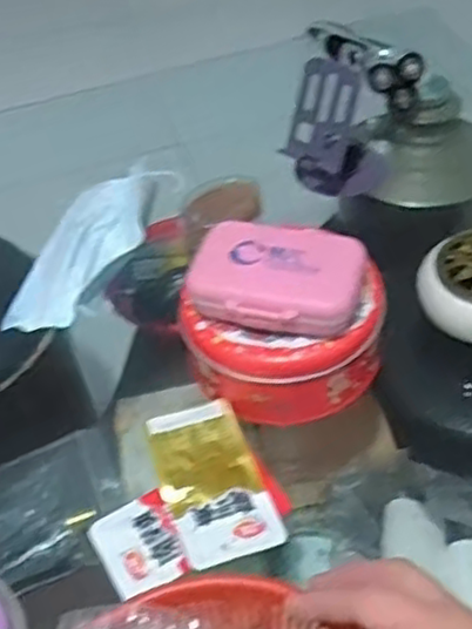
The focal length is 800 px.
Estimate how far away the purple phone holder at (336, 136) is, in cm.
68.4
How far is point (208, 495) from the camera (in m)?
0.48
